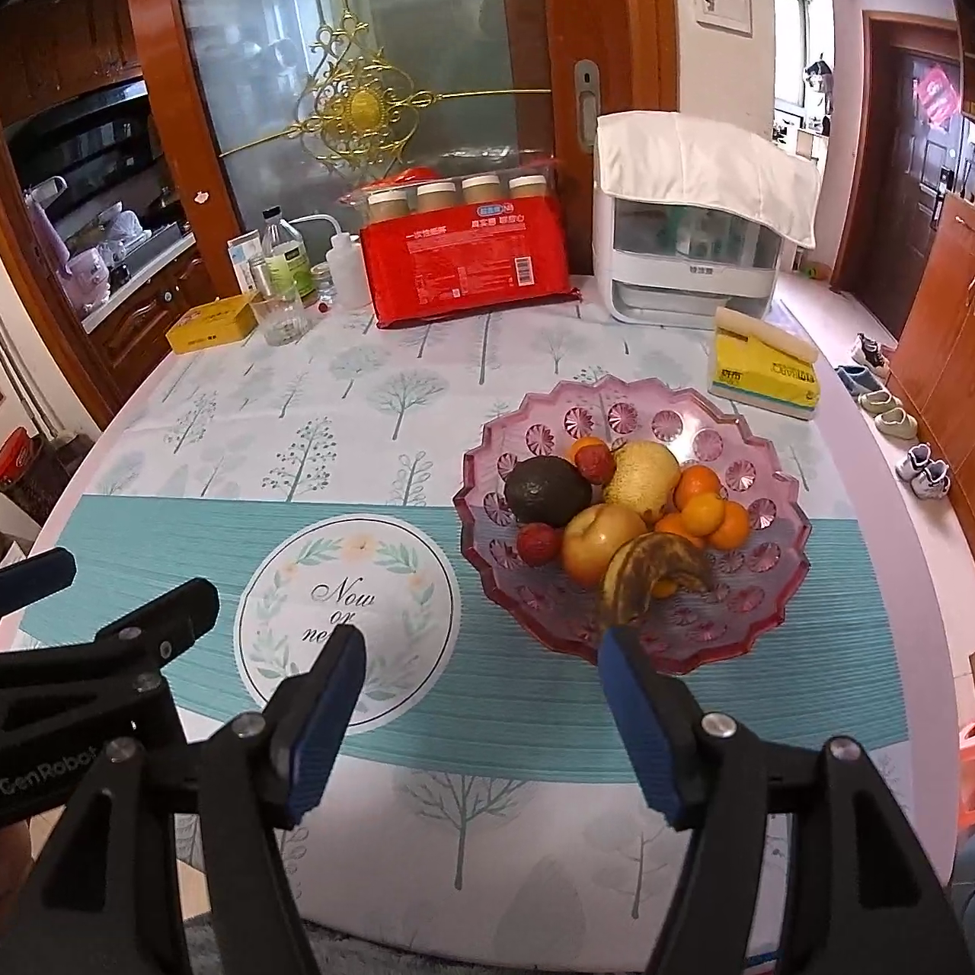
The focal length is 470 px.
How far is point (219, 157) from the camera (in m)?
0.571
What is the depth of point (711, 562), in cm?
34.5
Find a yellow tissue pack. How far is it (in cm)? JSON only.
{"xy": [752, 372], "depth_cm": 44.2}
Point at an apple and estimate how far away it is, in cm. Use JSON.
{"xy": [600, 527], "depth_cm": 31.5}
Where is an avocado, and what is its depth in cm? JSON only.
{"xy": [545, 490], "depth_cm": 33.9}
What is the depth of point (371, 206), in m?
0.530
